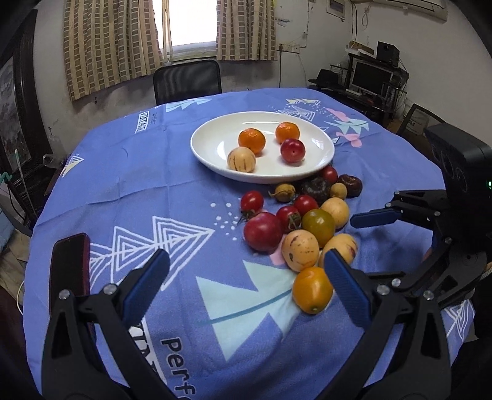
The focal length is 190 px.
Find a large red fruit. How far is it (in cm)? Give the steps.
Pixel: (262, 232)
Endpoints: (243, 232), (282, 232)
Size in the image = 282 - 243 = 39 px
Real size: about 3.9 cm
Depth = focal length * real size / size in the image = 190 * 3.9 / 39 = 19.0 cm
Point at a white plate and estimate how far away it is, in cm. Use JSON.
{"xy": [216, 138], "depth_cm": 35.9}
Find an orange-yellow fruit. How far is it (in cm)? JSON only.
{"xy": [286, 130], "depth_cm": 33.0}
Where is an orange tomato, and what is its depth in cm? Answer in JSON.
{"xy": [311, 288], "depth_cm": 13.1}
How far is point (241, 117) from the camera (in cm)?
40.5
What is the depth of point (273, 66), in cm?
130.4
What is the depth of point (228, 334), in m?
0.126
